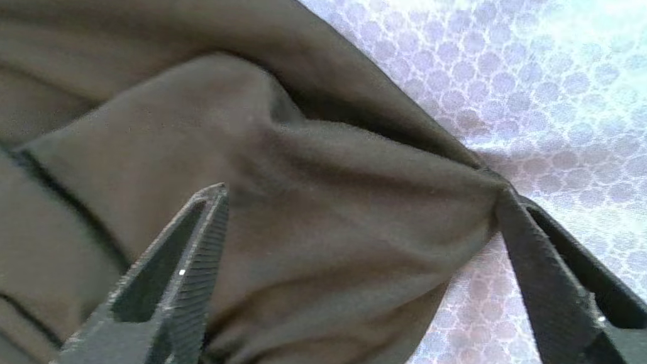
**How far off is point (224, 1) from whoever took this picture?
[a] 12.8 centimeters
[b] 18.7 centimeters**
[a] 12.8 centimeters

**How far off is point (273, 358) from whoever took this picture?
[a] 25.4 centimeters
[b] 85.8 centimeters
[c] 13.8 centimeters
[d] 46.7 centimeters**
[c] 13.8 centimeters

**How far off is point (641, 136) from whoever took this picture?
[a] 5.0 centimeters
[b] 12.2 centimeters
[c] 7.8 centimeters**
[b] 12.2 centimeters

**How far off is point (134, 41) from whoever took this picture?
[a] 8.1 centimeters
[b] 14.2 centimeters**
[b] 14.2 centimeters

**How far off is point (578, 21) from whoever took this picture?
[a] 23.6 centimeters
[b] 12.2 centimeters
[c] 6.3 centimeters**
[b] 12.2 centimeters

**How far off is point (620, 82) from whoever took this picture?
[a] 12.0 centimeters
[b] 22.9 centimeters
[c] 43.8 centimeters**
[a] 12.0 centimeters

